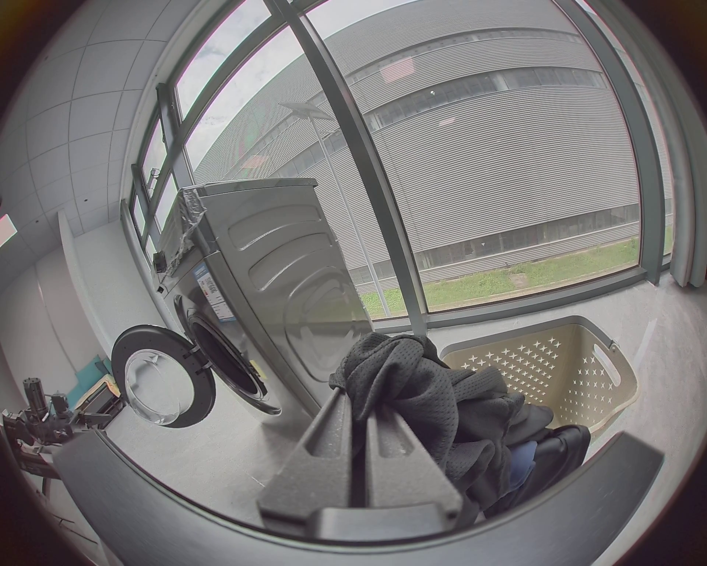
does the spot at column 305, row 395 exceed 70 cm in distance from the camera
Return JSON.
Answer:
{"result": false}
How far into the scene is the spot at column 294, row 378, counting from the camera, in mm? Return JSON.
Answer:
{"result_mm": 359}
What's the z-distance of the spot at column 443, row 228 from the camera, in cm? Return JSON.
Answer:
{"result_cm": 84.2}
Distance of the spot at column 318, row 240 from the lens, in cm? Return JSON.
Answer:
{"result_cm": 52.3}
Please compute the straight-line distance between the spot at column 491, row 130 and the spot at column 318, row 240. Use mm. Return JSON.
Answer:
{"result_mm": 869}
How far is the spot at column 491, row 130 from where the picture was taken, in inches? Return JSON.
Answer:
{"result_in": 22.3}
